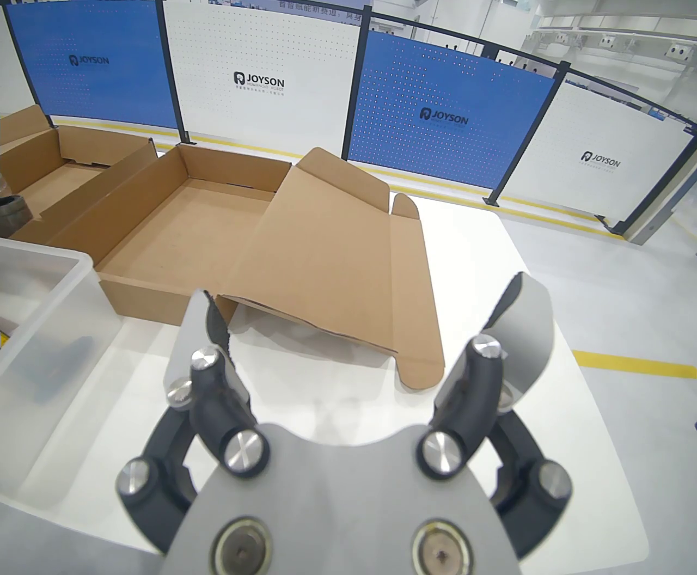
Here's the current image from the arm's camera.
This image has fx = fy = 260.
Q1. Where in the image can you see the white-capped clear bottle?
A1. no white-capped clear bottle visible

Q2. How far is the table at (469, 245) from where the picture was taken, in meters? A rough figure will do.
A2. ~0.5 m

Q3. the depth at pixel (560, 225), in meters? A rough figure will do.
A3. ~2.4 m

